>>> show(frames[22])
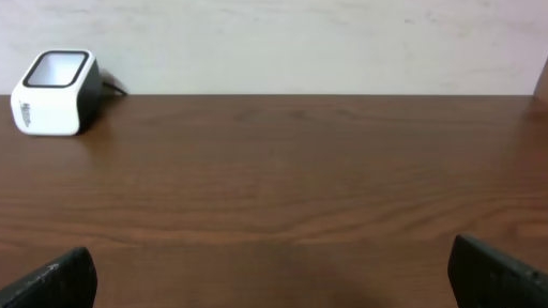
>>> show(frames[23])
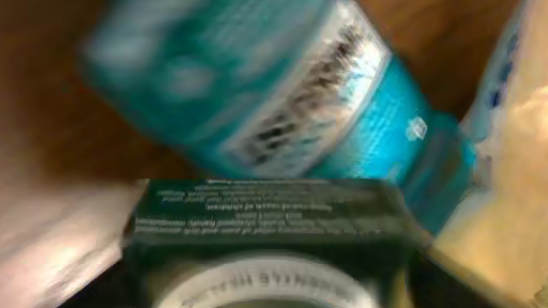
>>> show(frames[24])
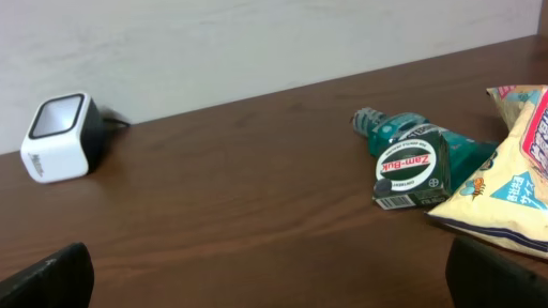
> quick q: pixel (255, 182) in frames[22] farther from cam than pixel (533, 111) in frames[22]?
No.
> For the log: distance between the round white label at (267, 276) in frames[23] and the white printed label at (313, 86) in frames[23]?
About 50 millimetres.
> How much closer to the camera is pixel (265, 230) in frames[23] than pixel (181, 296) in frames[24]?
210 millimetres.
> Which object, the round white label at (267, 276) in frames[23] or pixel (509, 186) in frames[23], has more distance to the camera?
Pixel (509, 186) in frames[23].
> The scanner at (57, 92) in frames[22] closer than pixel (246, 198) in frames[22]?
No.
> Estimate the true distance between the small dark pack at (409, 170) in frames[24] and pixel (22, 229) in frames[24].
About 443 millimetres.
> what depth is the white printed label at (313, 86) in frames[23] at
About 96 millimetres.
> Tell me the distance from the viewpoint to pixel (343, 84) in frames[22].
About 612 millimetres.
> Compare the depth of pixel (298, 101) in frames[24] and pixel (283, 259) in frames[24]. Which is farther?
Pixel (298, 101) in frames[24].
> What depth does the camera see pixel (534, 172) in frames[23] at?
About 117 millimetres.
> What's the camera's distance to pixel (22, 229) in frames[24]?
About 409 millimetres.
